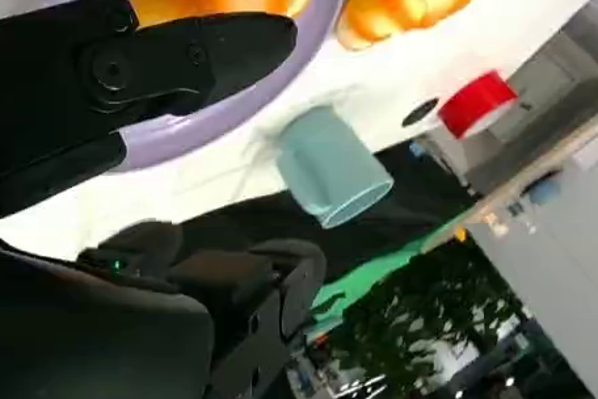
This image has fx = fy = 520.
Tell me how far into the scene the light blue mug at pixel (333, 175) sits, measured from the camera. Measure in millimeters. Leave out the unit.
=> 460
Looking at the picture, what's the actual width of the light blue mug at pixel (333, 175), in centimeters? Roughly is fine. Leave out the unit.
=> 8
